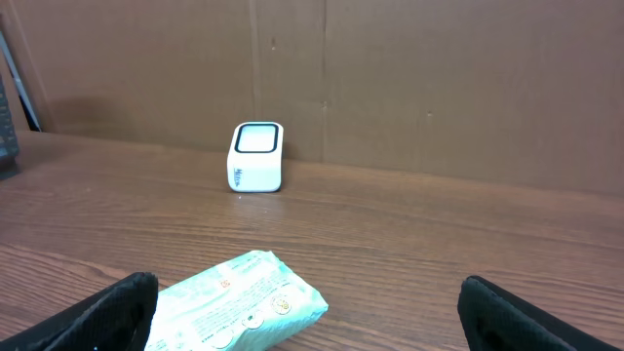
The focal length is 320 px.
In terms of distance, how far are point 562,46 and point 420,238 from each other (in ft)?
1.194

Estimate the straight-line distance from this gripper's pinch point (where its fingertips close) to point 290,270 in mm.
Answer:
127

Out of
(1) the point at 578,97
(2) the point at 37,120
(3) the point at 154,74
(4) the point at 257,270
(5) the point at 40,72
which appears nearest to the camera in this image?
(4) the point at 257,270

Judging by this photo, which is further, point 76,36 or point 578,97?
point 76,36

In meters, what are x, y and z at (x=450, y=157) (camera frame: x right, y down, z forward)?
(0.262, -0.031, 0.582)

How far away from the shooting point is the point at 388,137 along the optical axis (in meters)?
0.601

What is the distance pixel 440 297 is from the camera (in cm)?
32.8

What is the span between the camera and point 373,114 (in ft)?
1.941

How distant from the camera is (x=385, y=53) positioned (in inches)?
21.41

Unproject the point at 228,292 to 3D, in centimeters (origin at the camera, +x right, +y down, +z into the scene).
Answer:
(-5.1, 7.4, 19.9)

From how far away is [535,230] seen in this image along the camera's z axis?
17.15 inches

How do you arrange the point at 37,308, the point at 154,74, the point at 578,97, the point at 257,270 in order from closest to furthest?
the point at 257,270
the point at 37,308
the point at 578,97
the point at 154,74

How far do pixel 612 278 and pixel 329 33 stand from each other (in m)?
0.519

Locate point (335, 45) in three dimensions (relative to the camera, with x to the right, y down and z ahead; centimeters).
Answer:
(4.8, -23.0, 56.2)

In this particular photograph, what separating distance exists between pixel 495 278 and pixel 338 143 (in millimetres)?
367

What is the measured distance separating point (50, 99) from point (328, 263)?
903 millimetres

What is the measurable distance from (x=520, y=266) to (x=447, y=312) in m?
0.130

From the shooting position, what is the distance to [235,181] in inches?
20.79

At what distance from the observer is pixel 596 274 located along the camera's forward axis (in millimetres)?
358

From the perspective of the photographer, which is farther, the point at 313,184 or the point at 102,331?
the point at 313,184

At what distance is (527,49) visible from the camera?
483 mm

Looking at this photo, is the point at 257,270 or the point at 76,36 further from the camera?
the point at 76,36

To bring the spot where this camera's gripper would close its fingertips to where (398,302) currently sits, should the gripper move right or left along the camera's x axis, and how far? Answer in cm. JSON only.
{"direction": "right", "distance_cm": 9.2}

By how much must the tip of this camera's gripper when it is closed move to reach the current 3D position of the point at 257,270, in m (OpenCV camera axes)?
(-0.034, 0.030, 0.120)

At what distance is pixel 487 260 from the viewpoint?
38.1 centimetres

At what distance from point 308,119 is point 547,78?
403 mm

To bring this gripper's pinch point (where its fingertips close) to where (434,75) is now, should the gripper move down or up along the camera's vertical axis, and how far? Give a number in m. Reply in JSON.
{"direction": "up", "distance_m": 0.203}
